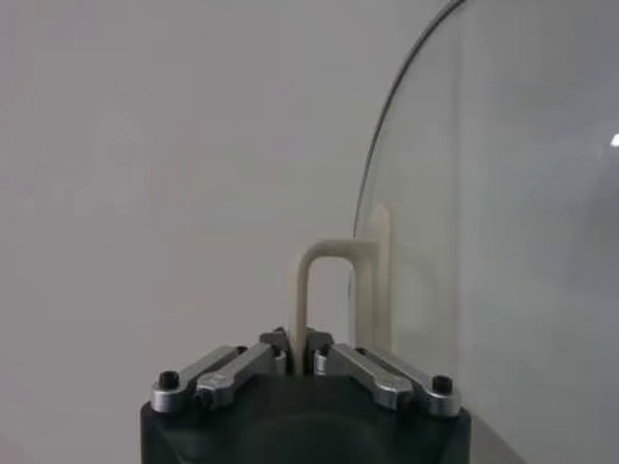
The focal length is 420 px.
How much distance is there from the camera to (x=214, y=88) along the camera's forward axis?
57.3cm

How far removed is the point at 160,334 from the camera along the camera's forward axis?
22.52 inches

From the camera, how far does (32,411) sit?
1.834ft

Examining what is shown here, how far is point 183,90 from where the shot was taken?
1.869 ft

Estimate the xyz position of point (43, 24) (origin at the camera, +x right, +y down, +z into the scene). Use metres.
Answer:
(-0.373, -0.291, 0.554)

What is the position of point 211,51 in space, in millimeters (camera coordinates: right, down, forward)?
(-137, -251, 572)

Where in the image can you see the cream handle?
(324, 296)

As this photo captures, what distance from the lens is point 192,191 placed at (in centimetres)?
57.2

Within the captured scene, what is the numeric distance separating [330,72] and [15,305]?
0.555 metres

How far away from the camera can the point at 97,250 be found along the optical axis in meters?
0.563

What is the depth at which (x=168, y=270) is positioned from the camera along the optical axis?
57.1cm

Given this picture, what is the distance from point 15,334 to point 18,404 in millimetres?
101

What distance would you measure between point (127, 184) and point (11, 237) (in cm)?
18.3

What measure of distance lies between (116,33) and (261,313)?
1.443 feet

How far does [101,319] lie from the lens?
1.854ft
